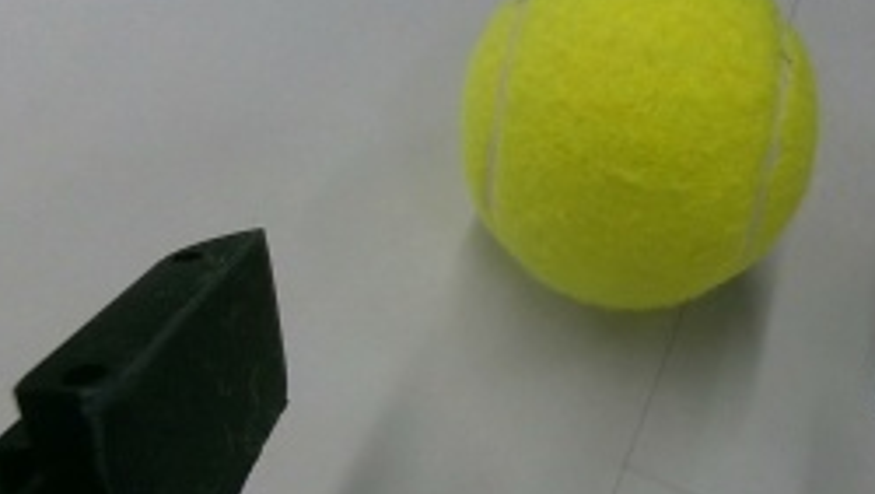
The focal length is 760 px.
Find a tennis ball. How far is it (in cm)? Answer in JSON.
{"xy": [642, 131], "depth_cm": 11.6}
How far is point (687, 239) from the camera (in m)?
0.125
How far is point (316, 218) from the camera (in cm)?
16.5
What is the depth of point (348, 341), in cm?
15.1
